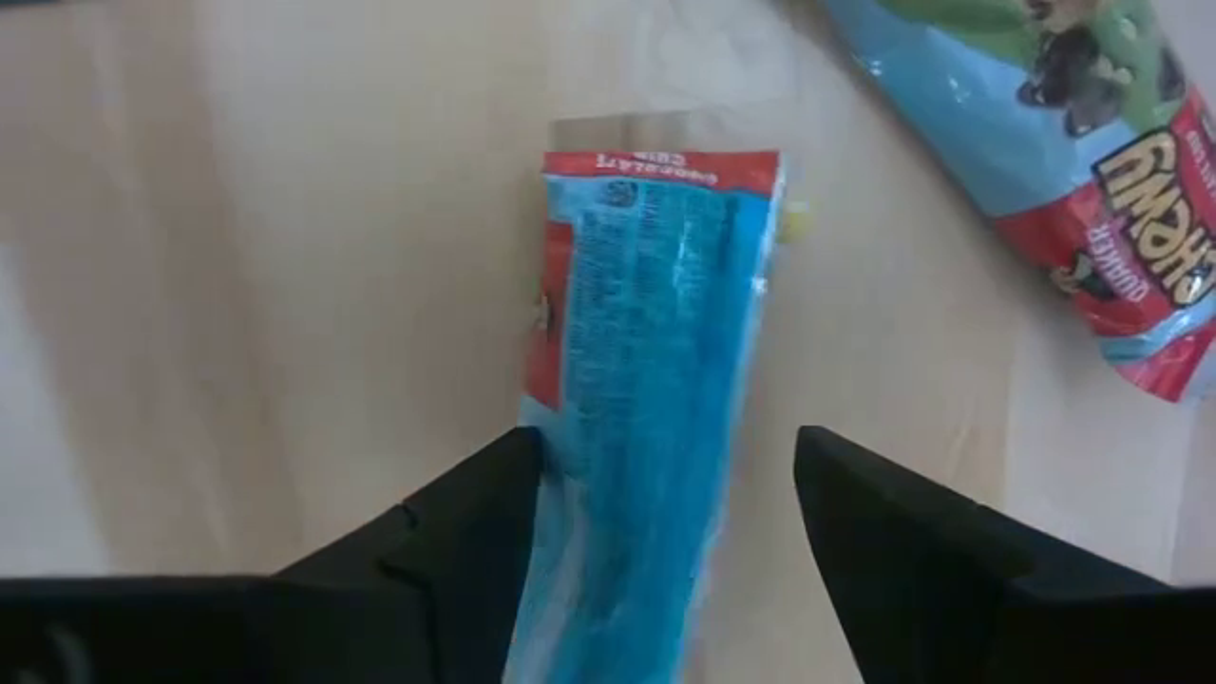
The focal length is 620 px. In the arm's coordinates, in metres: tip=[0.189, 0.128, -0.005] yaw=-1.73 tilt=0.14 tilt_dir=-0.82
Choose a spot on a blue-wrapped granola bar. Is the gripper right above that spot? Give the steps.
Blue-wrapped granola bar: pixel (646, 323)
Spot straight below the gripper: (668, 449)
Offset right in the picture ≈ -0.005 m
Offset up in the picture ≈ 0.024 m
Picture right, in the arm's axes = (cos(yaw), sin(yaw)) = (cos(-1.73), sin(-1.73)) = (-0.159, -0.987)
Picture up, in the arm's axes = (-sin(yaw), cos(yaw)) = (0.987, -0.159)
Move = offset right * picture right + offset up * picture up = -0.005 * (-0.159, -0.987) + 0.024 * (0.987, -0.159) = (0.024, 0.001) m
New position = tip + move = (0.189, 0.128) + (0.024, 0.001) = (0.213, 0.129) m
Length of the move = sqrt(0.024^2 + 0.001^2) = 0.024 m
Lined up (within 0.02 m)? 0.024 >= 0.02, so no
